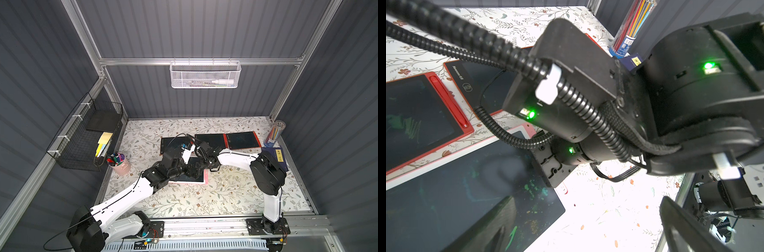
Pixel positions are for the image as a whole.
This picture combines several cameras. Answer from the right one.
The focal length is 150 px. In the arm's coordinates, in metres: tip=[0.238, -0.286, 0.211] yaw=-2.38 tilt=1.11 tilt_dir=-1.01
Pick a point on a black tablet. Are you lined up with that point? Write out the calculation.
Black tablet: pixel (458, 74)
Going straight down, the gripper lands at: (543, 218)
Error right in the picture ≈ -0.203 m
Error up in the picture ≈ 0.225 m
Picture right, in the arm's axes = (cos(yaw), sin(yaw)) = (cos(-2.38), sin(-2.38)) = (-0.724, -0.690)
Picture up, in the arm's axes = (-sin(yaw), cos(yaw)) = (0.690, -0.724)
Move = error right × picture right + error up × picture up = -0.203 × (-0.724, -0.690) + 0.225 × (0.690, -0.724) = (0.302, -0.023) m
Target = tip + move = (0.238, -0.286) + (0.302, -0.023) = (0.540, -0.309) m
Distance to move = √(0.302² + (-0.023)²) = 0.303 m
Lined up (within 0.02 m)? 0.303 ≥ 0.02, so no
